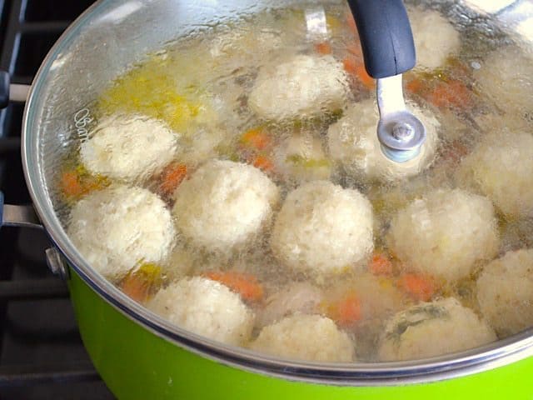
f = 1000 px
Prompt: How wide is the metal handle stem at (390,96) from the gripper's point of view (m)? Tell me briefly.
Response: My estimate is 0.012 m.

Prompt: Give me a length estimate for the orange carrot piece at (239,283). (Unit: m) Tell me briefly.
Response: 0.027 m end to end.

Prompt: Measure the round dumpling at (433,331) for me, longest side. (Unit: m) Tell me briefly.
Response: My estimate is 0.045 m.

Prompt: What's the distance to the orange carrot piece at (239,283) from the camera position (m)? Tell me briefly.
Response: Somewhere near 0.450 m.

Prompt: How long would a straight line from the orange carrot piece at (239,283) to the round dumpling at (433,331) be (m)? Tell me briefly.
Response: Best guess: 0.088 m.

